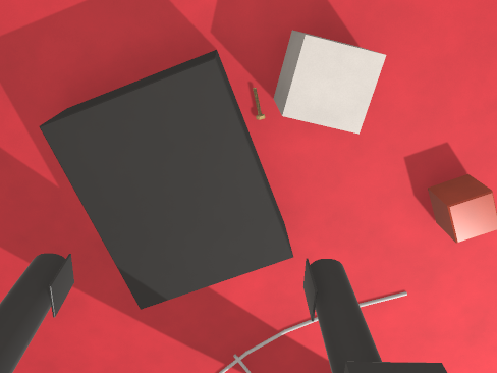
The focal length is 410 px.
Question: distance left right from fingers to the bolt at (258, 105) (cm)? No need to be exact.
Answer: 4 cm to the right

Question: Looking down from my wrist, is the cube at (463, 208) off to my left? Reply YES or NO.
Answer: NO

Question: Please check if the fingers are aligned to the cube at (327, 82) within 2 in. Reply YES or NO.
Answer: NO

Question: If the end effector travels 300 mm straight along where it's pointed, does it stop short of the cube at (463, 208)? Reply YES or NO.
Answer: NO

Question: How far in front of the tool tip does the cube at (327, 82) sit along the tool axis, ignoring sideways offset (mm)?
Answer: Approximately 146 mm

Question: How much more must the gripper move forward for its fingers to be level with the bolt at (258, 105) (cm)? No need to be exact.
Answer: Approximately 20 cm

